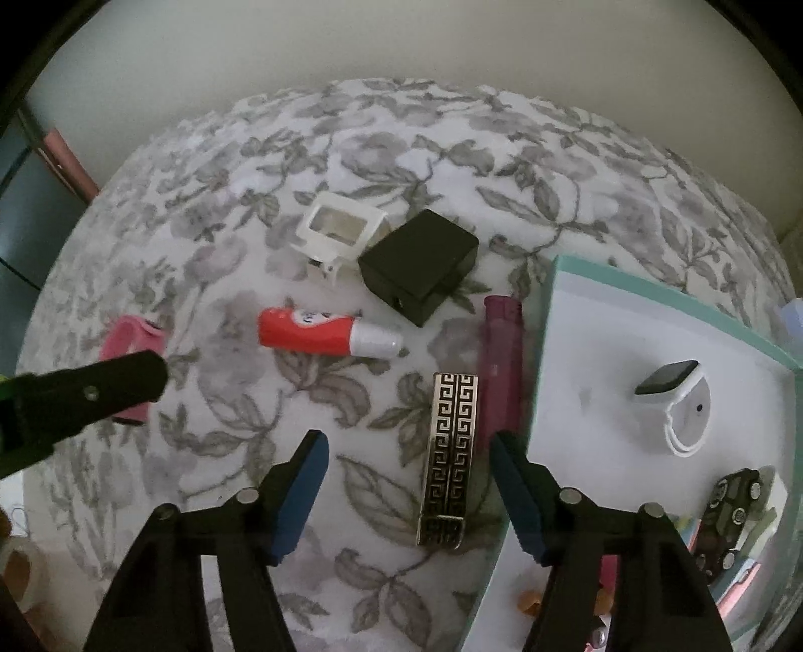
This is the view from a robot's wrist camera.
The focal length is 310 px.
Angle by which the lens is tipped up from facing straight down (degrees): 25
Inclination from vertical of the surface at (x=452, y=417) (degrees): 89
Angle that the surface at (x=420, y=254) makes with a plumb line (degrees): 85
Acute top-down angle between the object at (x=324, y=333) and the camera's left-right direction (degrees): 9
